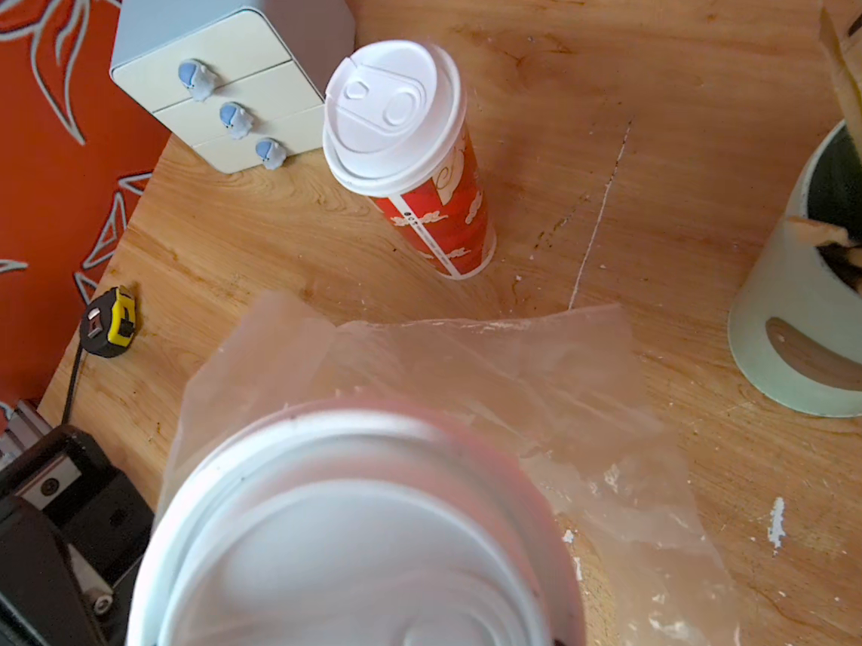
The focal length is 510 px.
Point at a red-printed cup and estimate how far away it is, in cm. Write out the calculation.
Pixel: (421, 182)
Endpoints: (333, 176), (471, 150)
Span in the image = sqrt((471 - 333)^2 + (176 - 150)^2) = 140 px
Real span ≈ 8.5 cm
Depth = focal length * real span / span in the image = 510 * 8.5 / 140 = 31.0 cm
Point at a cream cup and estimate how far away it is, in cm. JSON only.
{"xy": [346, 629], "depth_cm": 9.1}
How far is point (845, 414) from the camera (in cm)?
30.1
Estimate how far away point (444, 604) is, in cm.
9.2
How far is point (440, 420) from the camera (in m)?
0.101
